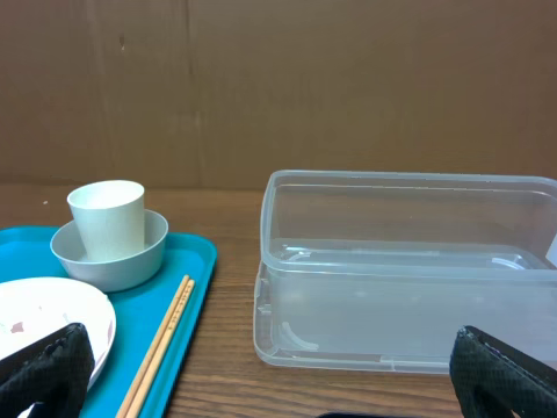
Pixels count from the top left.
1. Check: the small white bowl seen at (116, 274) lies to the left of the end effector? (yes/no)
Yes.
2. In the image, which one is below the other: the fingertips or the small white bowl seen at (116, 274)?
The fingertips.
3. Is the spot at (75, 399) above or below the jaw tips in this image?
Below.
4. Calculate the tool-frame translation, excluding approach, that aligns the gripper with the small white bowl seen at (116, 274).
Left 15.1 cm and down 14.1 cm.
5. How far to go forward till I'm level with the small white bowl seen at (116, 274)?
23.4 cm.
